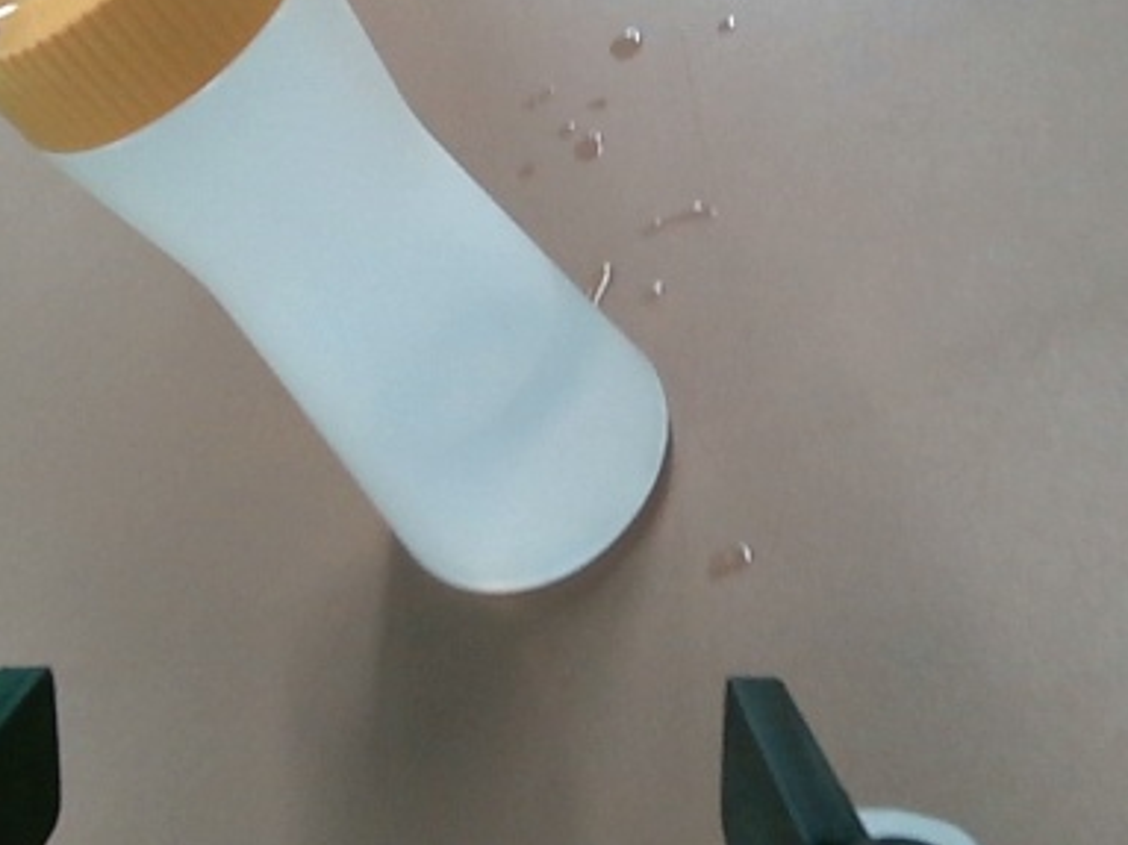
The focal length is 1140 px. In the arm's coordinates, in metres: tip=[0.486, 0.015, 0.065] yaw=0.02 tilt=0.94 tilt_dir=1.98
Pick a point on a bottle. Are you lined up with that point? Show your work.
Bottle: at (151, 19)
Going straight down, the gripper lands at: (596, 833)
Gap right in the picture ≈ 0.007 m (measured parallel to the ground, though from here the point appears left of the landing spot)
Gap up in the picture ≈ 0.062 m
Picture right, in the arm's axes = (cos(yaw), sin(yaw)) = (cos(0.02), sin(0.02)) = (1.000, 0.020)
Picture up, in the arm's axes = (-sin(yaw), cos(yaw)) = (-0.020, 1.000)
Move = gap right × picture right + gap up × picture up = 0.007 × (1.000, 0.020) + 0.062 × (-0.020, 1.000) = (0.006, 0.062) m
Goal = tip + move = (0.486, 0.015) + (0.006, 0.062) = (0.492, 0.077) m
Distance to move = √(0.006² + 0.062²) = 0.062 m
Lined up (within 0.02 m)? 0.062 ≥ 0.02, so no
